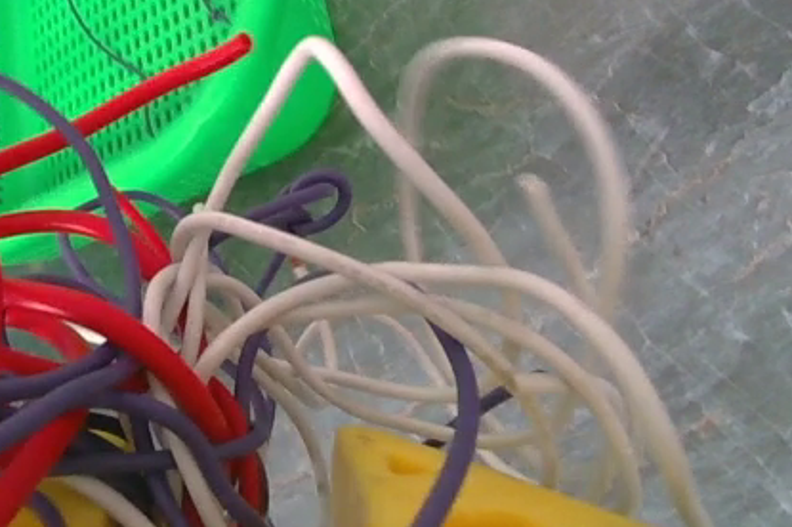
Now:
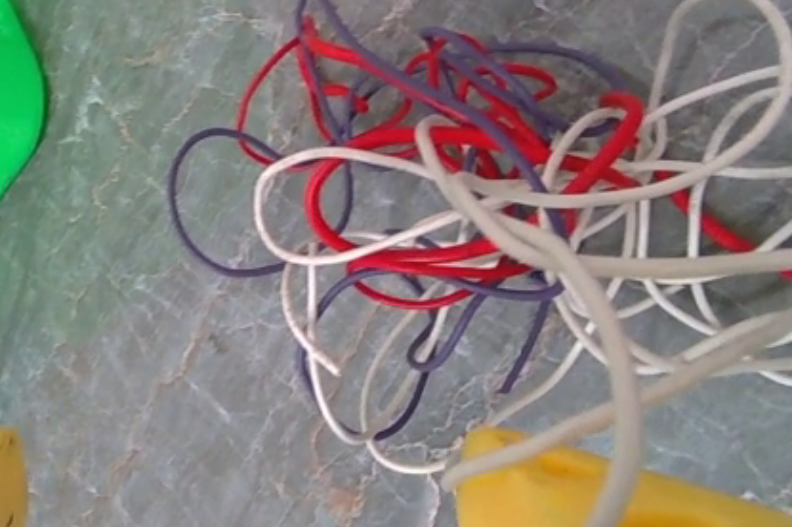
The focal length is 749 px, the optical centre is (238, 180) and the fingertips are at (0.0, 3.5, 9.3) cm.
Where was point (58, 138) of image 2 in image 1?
[327, 145]
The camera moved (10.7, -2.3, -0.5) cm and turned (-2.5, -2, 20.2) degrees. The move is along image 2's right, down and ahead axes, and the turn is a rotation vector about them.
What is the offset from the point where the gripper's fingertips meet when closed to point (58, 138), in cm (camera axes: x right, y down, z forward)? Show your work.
Match in image 1: (327, 145)
Lens distortion: small
Corrected for the turn = (327, 145) rotated by (2.5, 2, -20.2) degrees = (330, 79)
Parallax in x = 330 - 58 = 272 px
Pixels from centre = 330 - 238 = 92 px
Depth = (focal length · move right - pixels from centre · move ahead) / parallax = (749 · 10.7 - 92 · (-0.5)) / 272 = (8014.3 - (-46)) / 272 = 8060.3 / 272 = 29.6 cm
Right of the camera = (x - centre x) · depth / focal length = (58 - 238) · 29.6 / 749 = -7.1 cm
Down from the camera = (y - centre y) · depth / focal length = (138 - 180) · 29.6 / 749 = -1.7 cm
From the fingertips = (right, down, depth) - fingertips = (-7.1, -1.7, 29.6) - (0.0, 3.5, 9.3) = (-7.1, -5.2, 20.3) cm
Is that point where the fingertips would close? no
